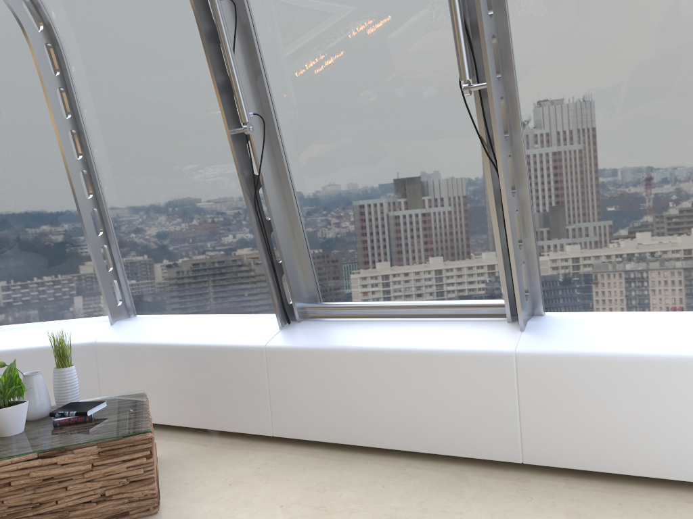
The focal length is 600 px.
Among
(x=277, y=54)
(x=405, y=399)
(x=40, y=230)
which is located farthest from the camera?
(x=40, y=230)

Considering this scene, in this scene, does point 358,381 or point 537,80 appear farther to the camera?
point 358,381

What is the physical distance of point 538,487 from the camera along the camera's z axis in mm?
2894

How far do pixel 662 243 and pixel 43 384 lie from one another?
3.37 m

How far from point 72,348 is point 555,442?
11.2 feet

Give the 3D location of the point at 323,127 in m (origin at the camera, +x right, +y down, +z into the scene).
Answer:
(-0.14, -0.80, 3.61)

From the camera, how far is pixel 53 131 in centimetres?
445

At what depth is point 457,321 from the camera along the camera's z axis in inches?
137

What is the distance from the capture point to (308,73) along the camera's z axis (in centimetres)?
352

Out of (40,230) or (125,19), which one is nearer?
(125,19)

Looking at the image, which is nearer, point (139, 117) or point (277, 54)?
point (277, 54)

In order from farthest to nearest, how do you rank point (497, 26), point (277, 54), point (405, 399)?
point (277, 54), point (405, 399), point (497, 26)

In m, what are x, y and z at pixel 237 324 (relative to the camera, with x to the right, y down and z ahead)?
(-0.75, 0.45, 4.15)

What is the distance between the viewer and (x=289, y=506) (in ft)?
9.55

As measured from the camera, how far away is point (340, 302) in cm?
387

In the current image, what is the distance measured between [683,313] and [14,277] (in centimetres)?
471

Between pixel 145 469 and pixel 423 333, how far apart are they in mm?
1622

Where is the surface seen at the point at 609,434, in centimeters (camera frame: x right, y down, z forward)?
(125, 83, 285)

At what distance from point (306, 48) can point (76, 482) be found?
2577 mm

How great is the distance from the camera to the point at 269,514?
2.84 metres

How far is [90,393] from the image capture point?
4476 millimetres

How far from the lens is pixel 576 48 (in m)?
2.89

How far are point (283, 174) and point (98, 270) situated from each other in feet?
5.84
